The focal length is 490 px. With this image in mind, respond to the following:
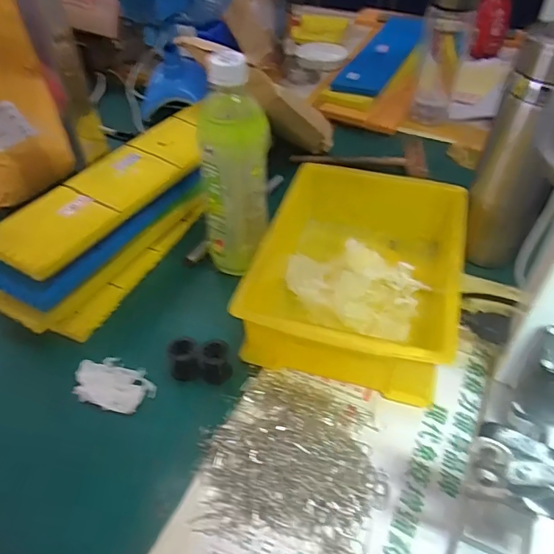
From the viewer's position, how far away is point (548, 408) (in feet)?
1.11

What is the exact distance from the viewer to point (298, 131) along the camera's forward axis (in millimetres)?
634

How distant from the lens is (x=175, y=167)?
1.743 ft

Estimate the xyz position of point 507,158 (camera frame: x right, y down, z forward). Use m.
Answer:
(0.215, -0.111, 0.462)

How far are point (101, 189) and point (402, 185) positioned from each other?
31.8 centimetres

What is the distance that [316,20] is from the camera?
3.392 ft

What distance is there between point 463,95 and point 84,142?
0.55 meters

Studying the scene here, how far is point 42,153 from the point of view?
591mm

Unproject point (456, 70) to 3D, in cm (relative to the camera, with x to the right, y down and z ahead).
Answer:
(26.5, -30.5, 73.0)

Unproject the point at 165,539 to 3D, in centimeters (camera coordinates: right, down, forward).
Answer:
(-7.8, 18.4, 34.4)

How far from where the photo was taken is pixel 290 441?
0.39 metres

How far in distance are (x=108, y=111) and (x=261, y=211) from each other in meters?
0.49

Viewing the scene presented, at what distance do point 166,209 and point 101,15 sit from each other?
491mm

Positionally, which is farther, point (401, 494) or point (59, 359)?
point (59, 359)

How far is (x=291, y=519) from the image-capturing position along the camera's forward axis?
0.35m

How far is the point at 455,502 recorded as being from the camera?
35.8cm

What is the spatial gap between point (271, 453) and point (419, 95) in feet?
1.97

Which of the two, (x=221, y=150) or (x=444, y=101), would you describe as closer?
(x=221, y=150)

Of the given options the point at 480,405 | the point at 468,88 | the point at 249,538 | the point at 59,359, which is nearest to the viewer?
the point at 249,538

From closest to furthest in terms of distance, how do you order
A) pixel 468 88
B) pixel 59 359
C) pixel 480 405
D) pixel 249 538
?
pixel 249 538, pixel 480 405, pixel 59 359, pixel 468 88

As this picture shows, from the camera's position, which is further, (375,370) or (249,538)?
(375,370)

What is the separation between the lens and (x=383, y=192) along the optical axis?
0.55 metres

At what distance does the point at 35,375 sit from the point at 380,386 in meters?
0.31
